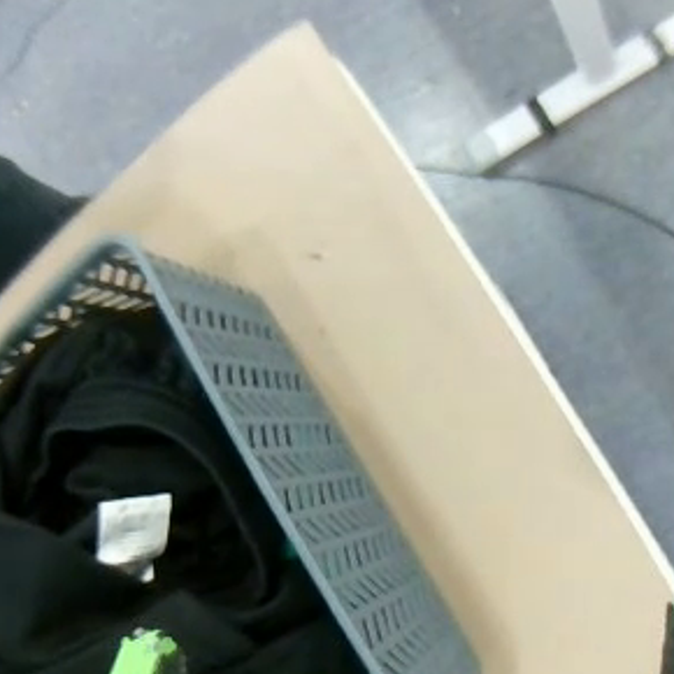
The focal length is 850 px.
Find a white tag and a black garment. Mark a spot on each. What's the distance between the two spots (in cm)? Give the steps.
White tag: at (131, 524), depth ≈ 36.5 cm
Black garment: at (105, 417), depth ≈ 35.9 cm
Offset in the image plane ≈ 4.9 cm
Depth offset = 36.5 - 35.9 = 0.6 cm
Straight-line distance = √(offset in the image plane² + depth offset²) = √(4.9² + 0.6²) = 4.9 cm
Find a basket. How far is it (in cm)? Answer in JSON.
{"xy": [379, 593], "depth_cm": 39.4}
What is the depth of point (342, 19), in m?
1.42
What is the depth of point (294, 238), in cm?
48.7
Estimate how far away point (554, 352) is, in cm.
132.5
